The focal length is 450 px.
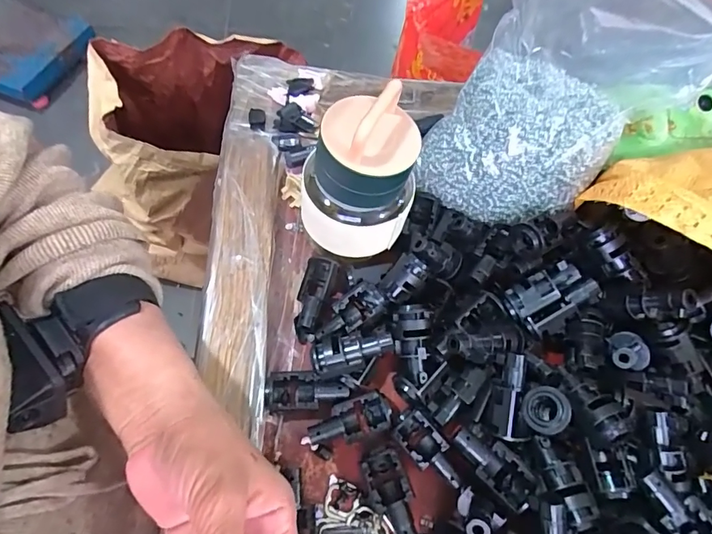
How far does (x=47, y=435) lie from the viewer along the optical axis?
0.783ft

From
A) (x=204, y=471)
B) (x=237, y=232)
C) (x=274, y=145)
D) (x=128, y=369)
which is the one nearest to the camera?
(x=204, y=471)

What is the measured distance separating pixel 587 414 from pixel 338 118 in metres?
0.231

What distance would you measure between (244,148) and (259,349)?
0.170m

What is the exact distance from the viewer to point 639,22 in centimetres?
30.0

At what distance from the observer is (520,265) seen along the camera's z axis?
309 millimetres

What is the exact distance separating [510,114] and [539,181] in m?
0.049

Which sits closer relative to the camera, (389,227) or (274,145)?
(389,227)

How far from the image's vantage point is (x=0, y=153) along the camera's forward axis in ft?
0.798

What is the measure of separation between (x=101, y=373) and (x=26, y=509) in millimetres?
67

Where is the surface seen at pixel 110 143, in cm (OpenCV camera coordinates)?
(-31.4, -15.8, 56.9)

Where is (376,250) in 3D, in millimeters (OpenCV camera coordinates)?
(15, -11, 319)

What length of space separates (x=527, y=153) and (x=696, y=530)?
9.38 inches

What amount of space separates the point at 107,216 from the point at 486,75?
0.268 meters

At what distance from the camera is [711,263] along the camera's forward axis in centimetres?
30.4

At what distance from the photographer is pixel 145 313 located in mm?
252

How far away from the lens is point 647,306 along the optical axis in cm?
29.2

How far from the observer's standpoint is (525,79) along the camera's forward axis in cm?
31.8

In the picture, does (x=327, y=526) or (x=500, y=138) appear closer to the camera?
(x=327, y=526)

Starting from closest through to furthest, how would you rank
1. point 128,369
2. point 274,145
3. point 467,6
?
1. point 128,369
2. point 274,145
3. point 467,6

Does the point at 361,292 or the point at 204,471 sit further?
the point at 361,292

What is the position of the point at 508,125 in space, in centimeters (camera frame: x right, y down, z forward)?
(10.1, -9.4, 29.9)

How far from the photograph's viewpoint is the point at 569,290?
0.303 m
